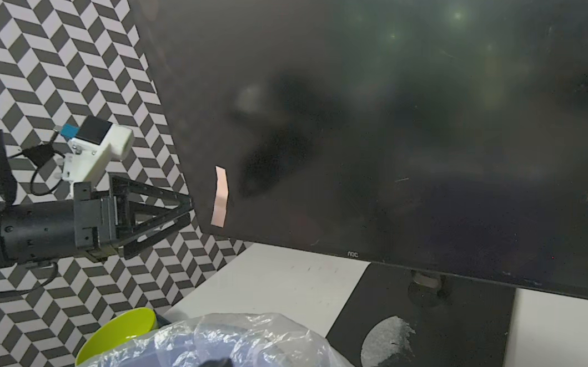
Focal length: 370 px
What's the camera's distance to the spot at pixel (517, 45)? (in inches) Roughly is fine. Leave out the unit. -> 8
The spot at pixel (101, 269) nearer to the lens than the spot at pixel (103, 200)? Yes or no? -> no
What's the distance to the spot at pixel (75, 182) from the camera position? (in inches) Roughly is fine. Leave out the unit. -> 17
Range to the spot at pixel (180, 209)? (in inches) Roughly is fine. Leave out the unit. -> 18
